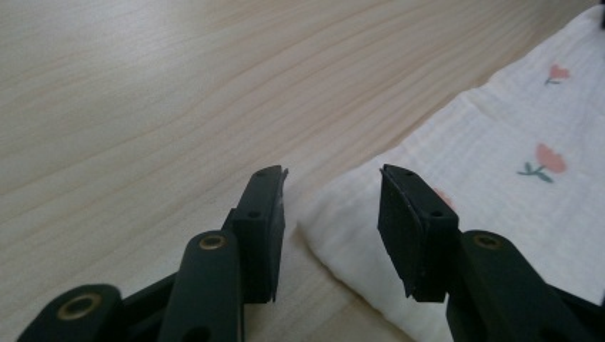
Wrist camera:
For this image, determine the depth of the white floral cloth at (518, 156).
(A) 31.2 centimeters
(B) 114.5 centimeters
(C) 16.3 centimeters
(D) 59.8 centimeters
(C) 16.3 centimeters
